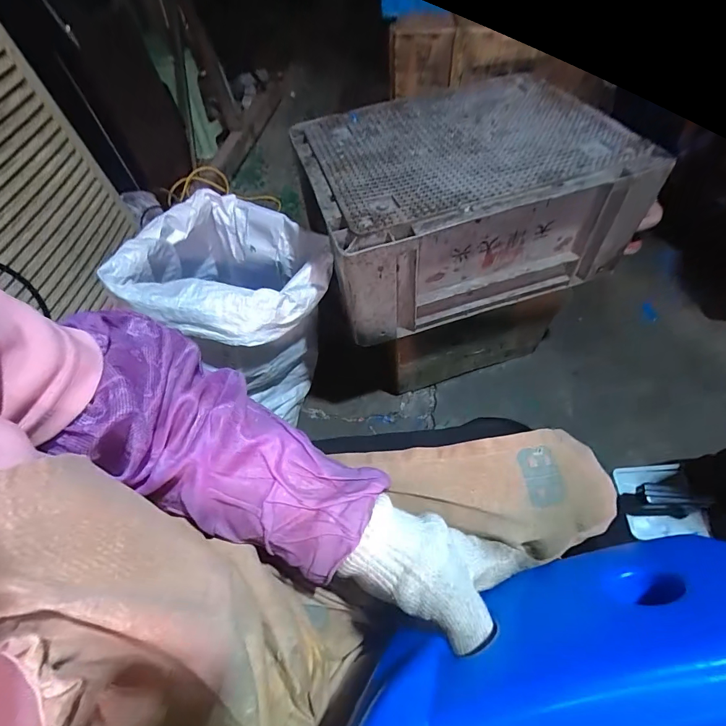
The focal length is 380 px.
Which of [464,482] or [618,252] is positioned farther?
[618,252]

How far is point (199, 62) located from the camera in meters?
1.701

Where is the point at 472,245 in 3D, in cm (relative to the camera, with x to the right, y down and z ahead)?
(15.2, -16.3, 52.6)

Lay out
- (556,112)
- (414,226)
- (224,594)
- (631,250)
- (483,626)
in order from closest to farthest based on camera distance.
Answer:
1. (224,594)
2. (483,626)
3. (414,226)
4. (556,112)
5. (631,250)

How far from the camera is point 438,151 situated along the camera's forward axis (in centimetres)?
56.9

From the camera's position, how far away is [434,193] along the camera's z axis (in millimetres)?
500

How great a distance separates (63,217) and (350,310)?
771 mm

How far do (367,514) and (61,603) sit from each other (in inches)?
6.44

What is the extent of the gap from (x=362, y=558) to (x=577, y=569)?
146mm

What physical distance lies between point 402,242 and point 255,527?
13.86 inches

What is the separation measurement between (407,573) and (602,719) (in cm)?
10.9

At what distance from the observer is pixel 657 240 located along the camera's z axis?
3.324ft

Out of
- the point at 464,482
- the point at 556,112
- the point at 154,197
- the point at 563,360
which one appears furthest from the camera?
the point at 154,197

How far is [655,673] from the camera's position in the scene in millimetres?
167

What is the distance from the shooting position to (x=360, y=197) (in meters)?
0.518

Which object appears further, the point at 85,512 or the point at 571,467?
the point at 571,467

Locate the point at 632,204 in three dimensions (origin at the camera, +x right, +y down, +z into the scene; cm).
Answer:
(37.7, -22.1, 52.8)

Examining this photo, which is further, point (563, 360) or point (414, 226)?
point (563, 360)

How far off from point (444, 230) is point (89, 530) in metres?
0.463

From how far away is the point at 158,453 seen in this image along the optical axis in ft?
0.804

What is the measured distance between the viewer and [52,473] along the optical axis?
6.42 inches

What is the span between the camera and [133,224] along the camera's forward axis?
1125mm

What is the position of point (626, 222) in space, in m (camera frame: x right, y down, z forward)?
(0.386, -0.206, 0.554)
